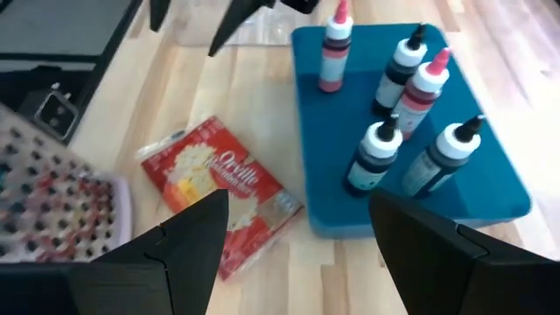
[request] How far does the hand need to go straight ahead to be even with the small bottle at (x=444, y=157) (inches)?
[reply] 4.9
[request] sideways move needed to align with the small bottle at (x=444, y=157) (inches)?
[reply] right by 5.0
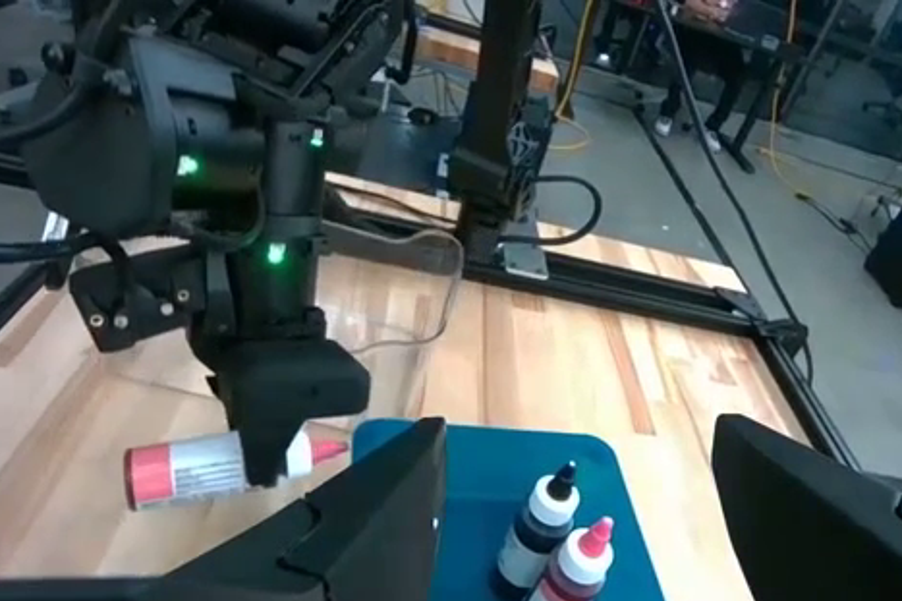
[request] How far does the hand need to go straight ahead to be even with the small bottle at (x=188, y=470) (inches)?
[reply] 7.6
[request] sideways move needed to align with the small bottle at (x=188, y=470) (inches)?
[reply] left by 7.8
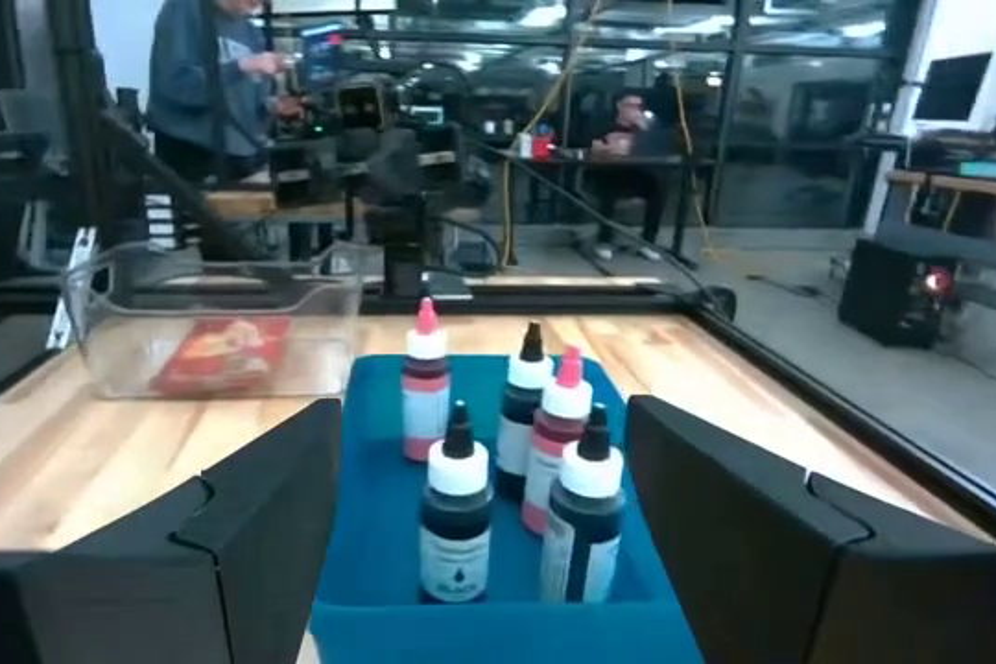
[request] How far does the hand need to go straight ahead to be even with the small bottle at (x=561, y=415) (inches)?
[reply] 7.7
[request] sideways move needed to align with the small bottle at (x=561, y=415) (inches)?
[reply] right by 2.2
